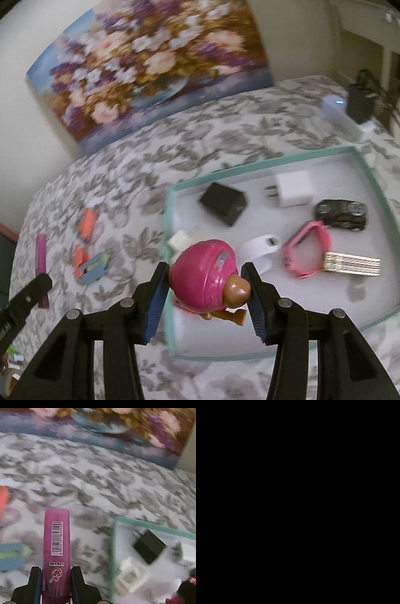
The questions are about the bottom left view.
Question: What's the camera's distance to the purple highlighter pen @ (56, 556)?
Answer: Roughly 11.6 cm.

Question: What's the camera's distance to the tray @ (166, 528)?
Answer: Roughly 34.3 cm.

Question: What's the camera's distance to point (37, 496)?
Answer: Roughly 32.9 cm.

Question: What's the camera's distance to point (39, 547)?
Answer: Roughly 26.6 cm.

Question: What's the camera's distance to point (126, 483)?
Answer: Roughly 43.5 cm.

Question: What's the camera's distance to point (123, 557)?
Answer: Roughly 30.1 cm.

